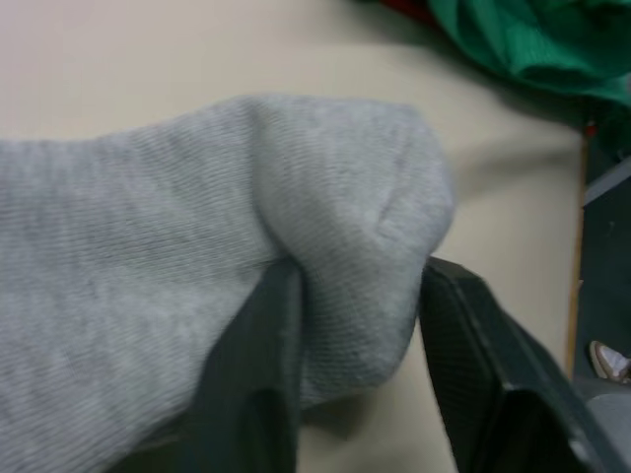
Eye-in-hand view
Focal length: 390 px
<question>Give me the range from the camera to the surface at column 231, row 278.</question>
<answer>It's about 9.4 cm away.</answer>
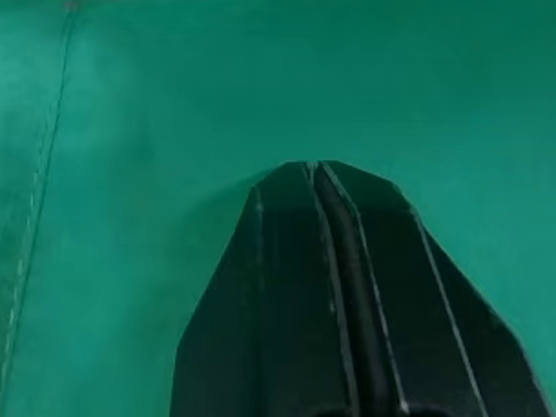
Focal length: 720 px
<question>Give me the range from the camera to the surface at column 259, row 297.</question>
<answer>It's about 6.7 cm away.</answer>
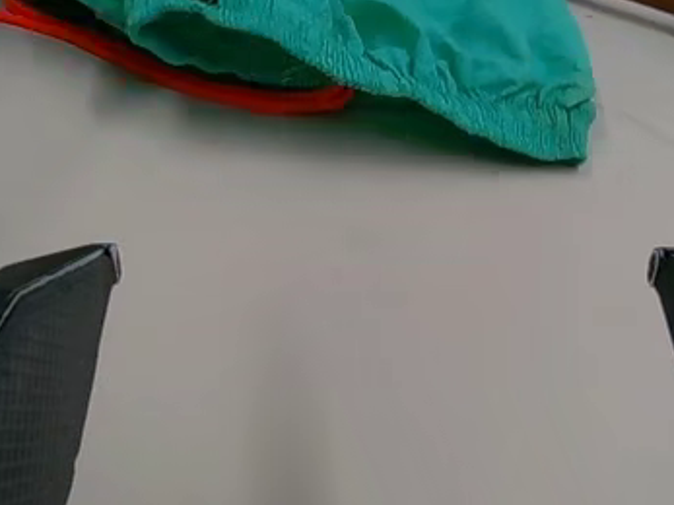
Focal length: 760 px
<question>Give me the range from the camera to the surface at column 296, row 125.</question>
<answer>It's about 31.7 cm away.</answer>
